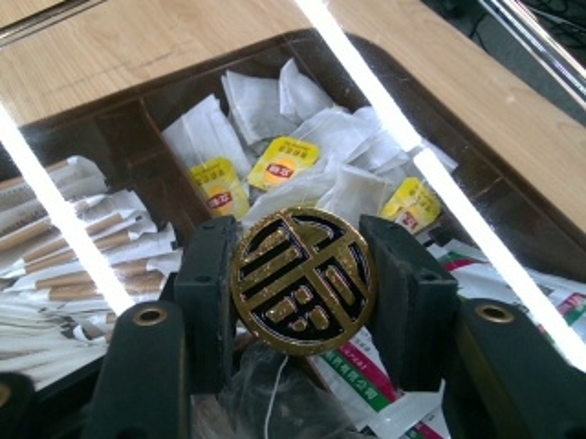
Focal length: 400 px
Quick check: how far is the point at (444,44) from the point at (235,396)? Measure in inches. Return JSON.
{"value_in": 12.5}

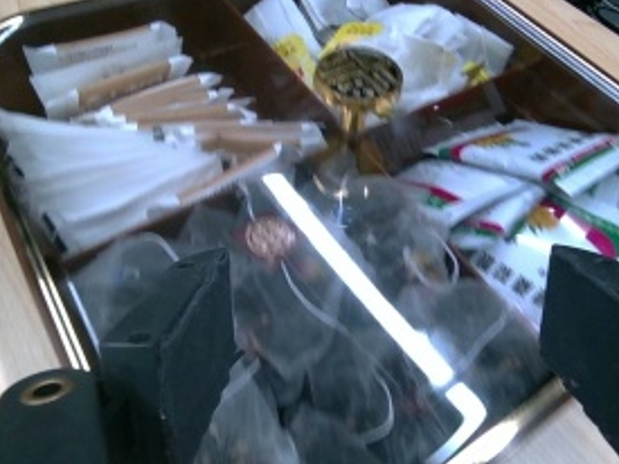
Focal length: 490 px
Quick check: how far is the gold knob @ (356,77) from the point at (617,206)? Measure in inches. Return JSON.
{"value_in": 4.9}

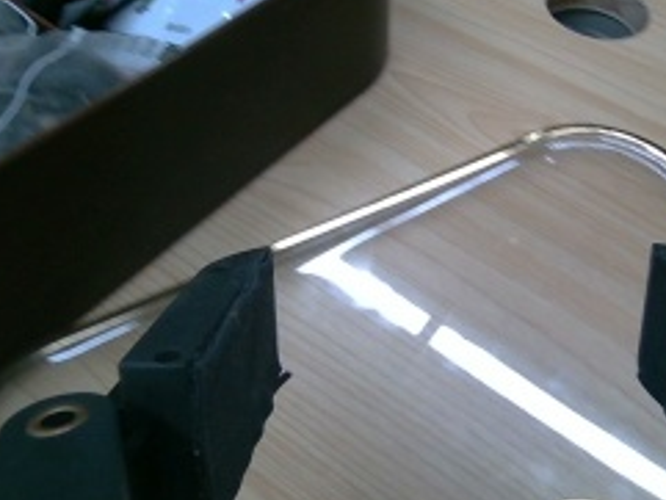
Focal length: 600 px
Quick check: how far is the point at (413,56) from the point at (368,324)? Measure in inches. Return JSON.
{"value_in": 5.1}

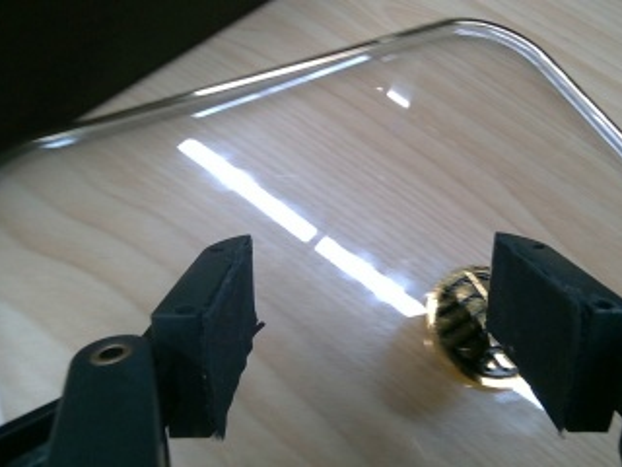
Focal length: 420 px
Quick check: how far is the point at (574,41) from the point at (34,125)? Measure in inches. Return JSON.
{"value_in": 9.9}

